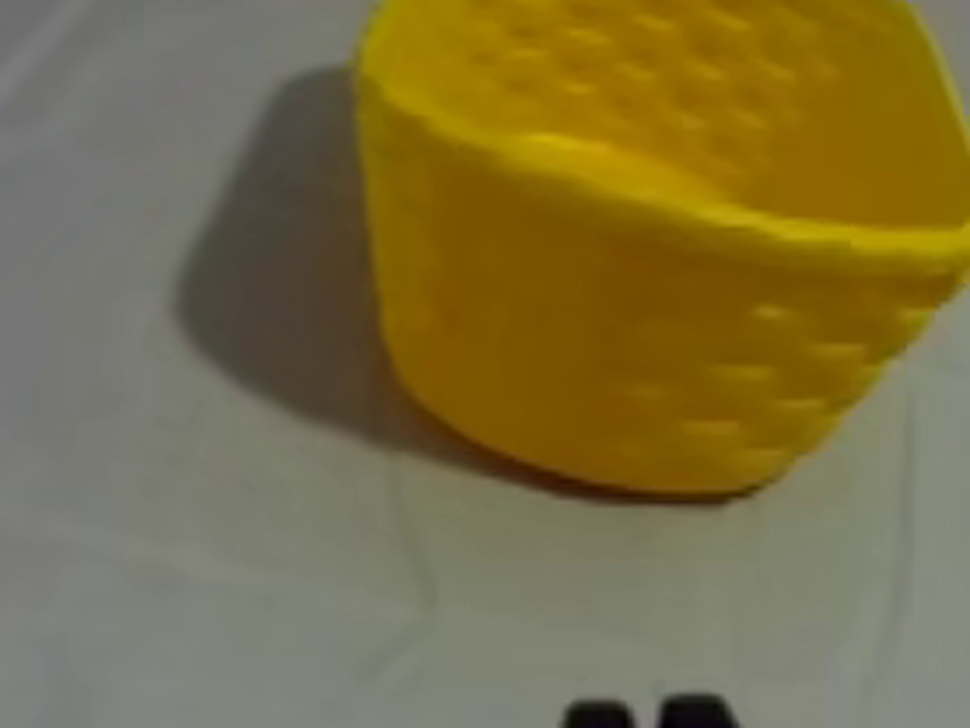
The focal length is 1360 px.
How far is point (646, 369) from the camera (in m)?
0.369
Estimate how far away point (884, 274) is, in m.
0.351
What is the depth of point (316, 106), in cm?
54.4
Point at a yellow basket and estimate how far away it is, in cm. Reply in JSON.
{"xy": [681, 204], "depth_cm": 32.7}
